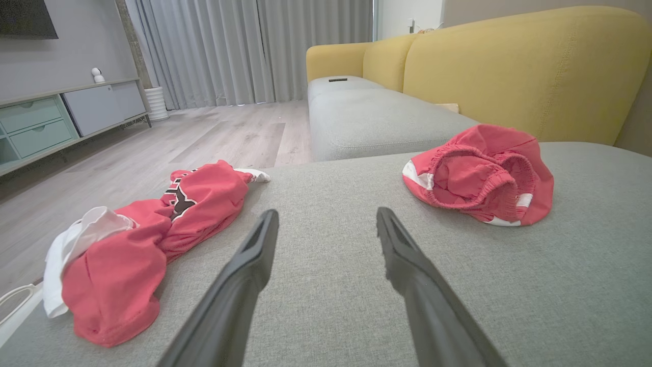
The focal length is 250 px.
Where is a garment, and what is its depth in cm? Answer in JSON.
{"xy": [483, 176], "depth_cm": 27.8}
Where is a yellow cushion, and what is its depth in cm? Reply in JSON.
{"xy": [540, 72], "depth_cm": 66.3}
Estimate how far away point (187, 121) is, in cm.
284.1
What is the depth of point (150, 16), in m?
3.09
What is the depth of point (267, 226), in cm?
9.3
